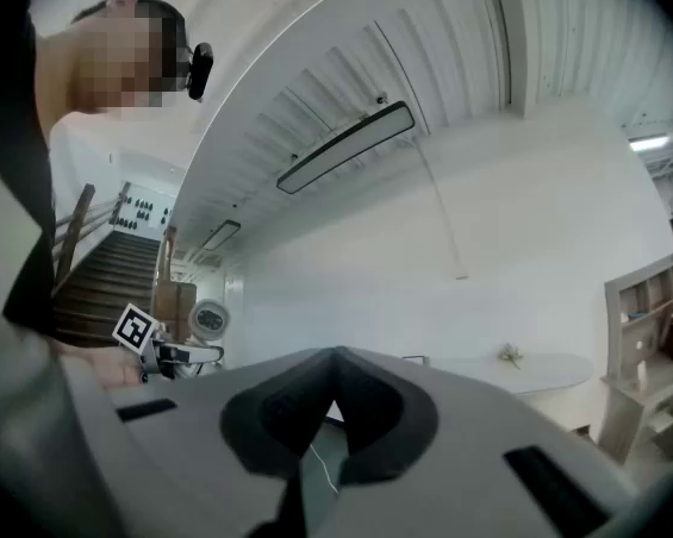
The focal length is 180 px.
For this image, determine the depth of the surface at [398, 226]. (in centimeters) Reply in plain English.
The estimated depth of the surface at [398, 226] from the camera is 143.8 cm.
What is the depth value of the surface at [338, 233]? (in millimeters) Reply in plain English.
Relative to the camera, the surface at [338, 233] sits at a depth of 1818 mm.
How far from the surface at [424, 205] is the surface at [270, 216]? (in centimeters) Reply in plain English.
The actual distance between the surface at [270, 216] and the surface at [424, 205] is close to 216.0 cm.
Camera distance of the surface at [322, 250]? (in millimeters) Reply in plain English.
Relative to the camera, the surface at [322, 250] sits at a depth of 1926 mm.
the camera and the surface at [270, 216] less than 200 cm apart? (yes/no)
no
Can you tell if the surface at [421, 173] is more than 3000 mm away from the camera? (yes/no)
no
